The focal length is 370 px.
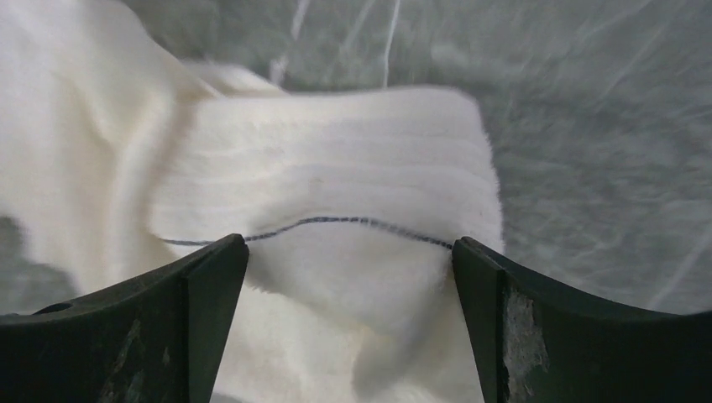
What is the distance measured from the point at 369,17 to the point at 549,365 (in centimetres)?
17.6

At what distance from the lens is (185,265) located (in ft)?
0.348

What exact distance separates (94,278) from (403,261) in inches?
5.60

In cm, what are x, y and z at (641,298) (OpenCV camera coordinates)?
(13.5, 4.8, 17.5)

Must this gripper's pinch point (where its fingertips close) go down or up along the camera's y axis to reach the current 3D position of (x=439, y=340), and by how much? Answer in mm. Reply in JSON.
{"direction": "down", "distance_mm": 43}

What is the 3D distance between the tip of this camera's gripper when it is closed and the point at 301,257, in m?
0.023

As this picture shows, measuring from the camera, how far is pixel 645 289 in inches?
6.87

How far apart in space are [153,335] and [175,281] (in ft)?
0.049

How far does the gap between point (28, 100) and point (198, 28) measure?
0.281 ft

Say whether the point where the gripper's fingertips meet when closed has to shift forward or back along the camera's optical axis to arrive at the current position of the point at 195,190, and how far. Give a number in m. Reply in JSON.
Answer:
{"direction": "forward", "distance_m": 0.020}

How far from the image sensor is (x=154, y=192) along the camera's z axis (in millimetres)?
168

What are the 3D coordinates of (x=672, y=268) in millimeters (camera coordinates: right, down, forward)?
(149, 33, 173)

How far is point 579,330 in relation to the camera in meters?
0.060

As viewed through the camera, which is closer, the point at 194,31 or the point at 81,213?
the point at 81,213

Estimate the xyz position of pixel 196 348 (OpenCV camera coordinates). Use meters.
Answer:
(-0.048, 0.043, 0.104)

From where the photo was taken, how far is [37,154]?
6.42 inches

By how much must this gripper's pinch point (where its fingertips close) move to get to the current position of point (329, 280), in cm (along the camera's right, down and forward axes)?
(-0.8, 1.6, 0.6)

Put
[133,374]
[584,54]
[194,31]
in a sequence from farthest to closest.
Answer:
[194,31] > [584,54] > [133,374]

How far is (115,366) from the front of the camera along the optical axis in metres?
0.071

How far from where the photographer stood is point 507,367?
0.091 meters

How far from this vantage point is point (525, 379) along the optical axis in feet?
0.265

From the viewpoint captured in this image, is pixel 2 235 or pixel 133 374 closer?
pixel 133 374

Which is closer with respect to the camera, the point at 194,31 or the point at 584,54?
the point at 584,54

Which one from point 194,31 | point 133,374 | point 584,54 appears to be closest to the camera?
point 133,374

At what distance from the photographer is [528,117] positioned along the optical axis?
0.180 m

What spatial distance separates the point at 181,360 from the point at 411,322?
9.1 centimetres

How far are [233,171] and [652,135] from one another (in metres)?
0.200
